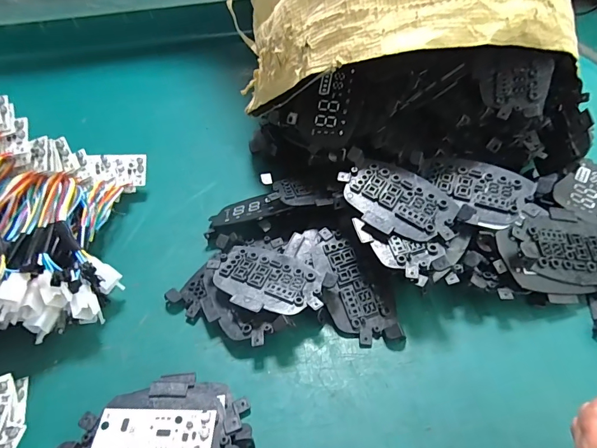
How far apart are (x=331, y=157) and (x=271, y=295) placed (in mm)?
157

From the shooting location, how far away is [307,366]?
321mm

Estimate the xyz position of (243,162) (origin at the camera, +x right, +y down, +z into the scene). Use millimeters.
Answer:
(-73, -82, 524)

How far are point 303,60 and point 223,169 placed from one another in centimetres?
19.7

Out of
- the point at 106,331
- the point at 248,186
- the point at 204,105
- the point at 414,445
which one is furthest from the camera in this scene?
the point at 204,105

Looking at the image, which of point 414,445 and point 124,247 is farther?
point 124,247

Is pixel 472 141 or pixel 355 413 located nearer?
pixel 355 413

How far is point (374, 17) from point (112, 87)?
0.55 m

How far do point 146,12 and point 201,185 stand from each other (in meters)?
0.52

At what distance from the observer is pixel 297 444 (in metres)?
0.28

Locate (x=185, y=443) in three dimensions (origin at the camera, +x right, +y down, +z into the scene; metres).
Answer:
(-0.078, 0.150, 0.269)

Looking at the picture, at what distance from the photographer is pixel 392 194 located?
0.36 meters

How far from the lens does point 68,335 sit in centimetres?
35.2

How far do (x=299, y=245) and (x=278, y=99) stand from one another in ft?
0.51

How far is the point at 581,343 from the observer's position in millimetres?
319

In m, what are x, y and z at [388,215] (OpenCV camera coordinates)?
(0.079, -0.008, 0.346)

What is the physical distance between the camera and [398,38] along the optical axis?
0.34 meters

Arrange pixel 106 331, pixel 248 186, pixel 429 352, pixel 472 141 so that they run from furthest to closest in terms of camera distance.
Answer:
pixel 248 186, pixel 472 141, pixel 106 331, pixel 429 352

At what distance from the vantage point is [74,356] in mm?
343

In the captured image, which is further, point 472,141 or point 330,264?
point 472,141

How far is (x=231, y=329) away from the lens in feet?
1.09

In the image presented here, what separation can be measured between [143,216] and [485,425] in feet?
1.29

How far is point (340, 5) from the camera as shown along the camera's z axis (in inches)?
13.66
